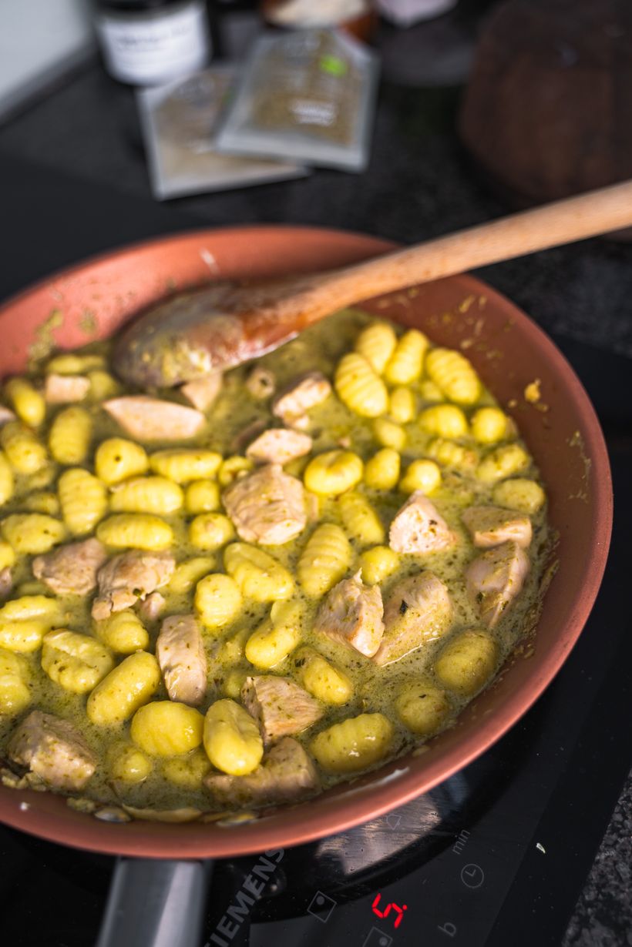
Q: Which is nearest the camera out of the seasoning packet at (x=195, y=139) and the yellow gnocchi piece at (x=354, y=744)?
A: The yellow gnocchi piece.
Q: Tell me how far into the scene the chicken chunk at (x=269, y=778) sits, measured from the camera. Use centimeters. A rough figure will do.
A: 46 centimeters.
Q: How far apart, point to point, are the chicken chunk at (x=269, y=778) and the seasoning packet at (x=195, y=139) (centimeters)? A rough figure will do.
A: 44 centimeters.
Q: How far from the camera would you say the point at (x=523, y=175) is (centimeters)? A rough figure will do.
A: 69 centimeters.
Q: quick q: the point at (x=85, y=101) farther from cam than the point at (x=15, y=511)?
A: Yes.
